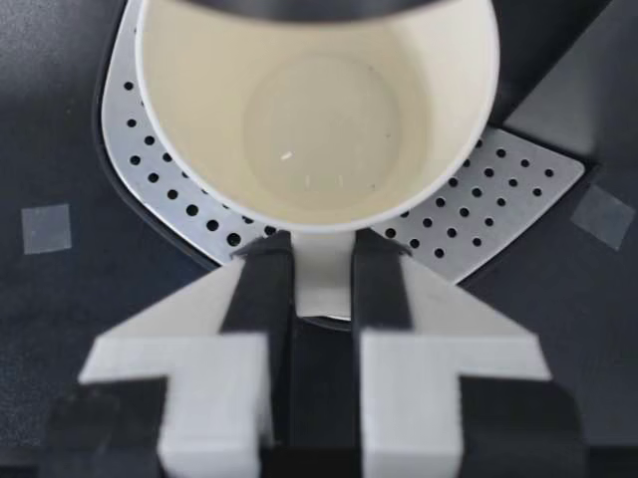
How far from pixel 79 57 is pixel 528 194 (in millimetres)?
191

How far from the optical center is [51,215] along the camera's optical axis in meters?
0.257

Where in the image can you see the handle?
(325,285)

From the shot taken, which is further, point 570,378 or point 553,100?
point 570,378

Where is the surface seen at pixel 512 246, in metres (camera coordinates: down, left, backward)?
(-0.001, -0.070, -0.226)

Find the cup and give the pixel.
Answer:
(319, 109)

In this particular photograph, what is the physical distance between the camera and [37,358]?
0.248 m

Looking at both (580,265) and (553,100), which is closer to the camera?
(553,100)

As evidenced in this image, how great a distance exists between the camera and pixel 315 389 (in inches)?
9.86

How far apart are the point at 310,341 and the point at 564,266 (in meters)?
0.108

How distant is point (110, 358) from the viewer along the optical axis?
0.068 m

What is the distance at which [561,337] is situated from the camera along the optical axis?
0.255 metres

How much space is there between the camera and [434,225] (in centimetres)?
22.6

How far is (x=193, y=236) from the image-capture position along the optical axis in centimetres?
22.3

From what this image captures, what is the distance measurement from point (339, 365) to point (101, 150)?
12.1 cm

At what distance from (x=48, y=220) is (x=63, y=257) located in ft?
0.054

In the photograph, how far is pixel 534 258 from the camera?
10.22 inches

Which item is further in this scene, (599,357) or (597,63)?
(599,357)

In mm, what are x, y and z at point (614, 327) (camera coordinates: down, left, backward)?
(32, -120, -256)
